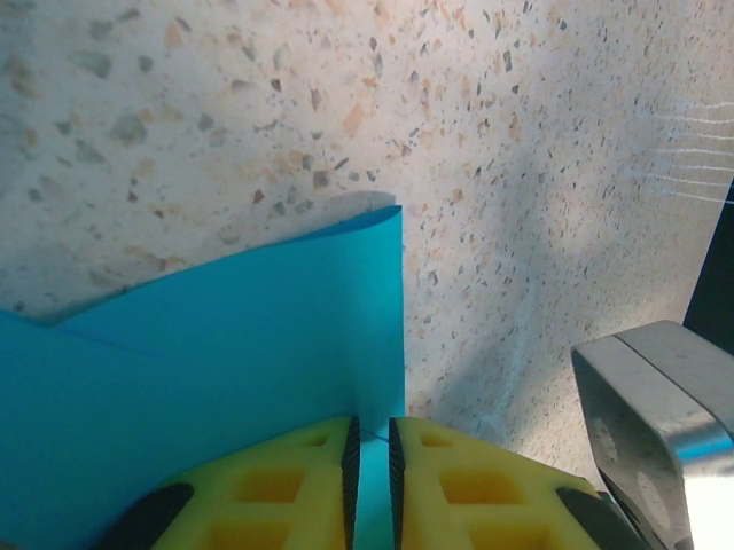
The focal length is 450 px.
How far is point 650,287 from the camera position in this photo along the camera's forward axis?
29.8cm

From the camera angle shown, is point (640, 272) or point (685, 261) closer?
point (640, 272)

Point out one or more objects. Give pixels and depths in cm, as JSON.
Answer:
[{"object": "paper", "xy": [231, 367], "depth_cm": 6.7}, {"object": "grey metal block", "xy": [654, 391], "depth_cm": 8.0}]

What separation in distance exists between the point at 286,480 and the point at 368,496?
4.1 centimetres

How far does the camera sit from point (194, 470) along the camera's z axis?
0.067 m

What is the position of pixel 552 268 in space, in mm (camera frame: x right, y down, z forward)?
(65, -2, 156)

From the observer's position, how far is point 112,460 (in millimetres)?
58

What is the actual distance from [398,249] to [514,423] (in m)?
0.119

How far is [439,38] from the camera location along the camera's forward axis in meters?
0.083

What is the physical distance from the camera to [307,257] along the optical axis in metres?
0.071

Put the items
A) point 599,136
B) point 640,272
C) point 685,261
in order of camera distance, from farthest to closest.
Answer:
1. point 685,261
2. point 640,272
3. point 599,136

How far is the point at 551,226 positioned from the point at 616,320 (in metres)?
0.139

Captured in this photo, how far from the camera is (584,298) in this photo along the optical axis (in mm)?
195

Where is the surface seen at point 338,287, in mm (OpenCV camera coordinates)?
(-5, 2, 78)

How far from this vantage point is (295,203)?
0.228 ft

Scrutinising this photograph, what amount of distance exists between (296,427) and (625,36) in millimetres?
159

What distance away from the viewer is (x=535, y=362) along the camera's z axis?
0.171m
